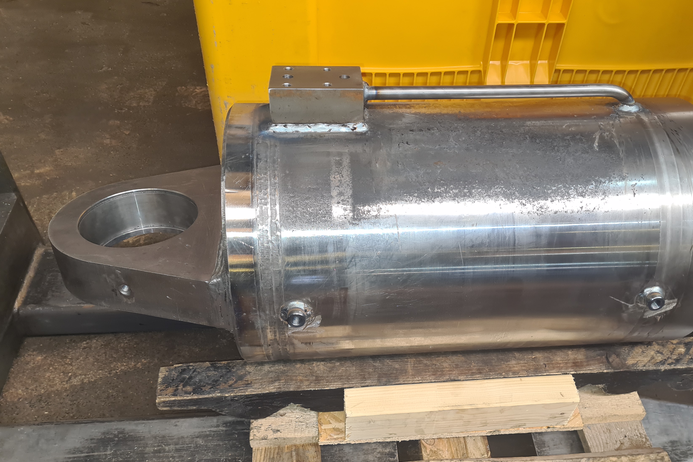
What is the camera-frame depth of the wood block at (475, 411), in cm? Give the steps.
Opposite edges: (345, 416), (578, 400)
Physical size across the view ≈ 34.4 cm
Size in pixels = √((578 - 345)² + (416 - 400)²) = 234 px
Focal length ≈ 640 px
Depth = focal length × physical size / size in pixels = 640 × 34.4 / 234 = 94.1 cm
